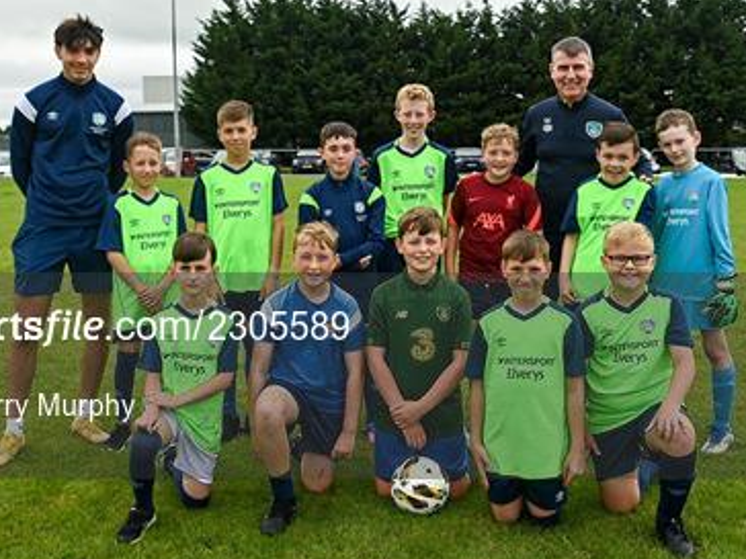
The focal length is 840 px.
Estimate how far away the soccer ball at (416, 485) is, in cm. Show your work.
Opposite edges: (389, 490), (450, 490)
Real size ≈ 27.2 cm
Size in pixels = 450 - 389 = 61 px
Depth = focal length · real size / size in pixels = 840 · 27.2 / 61 = 374.6 cm
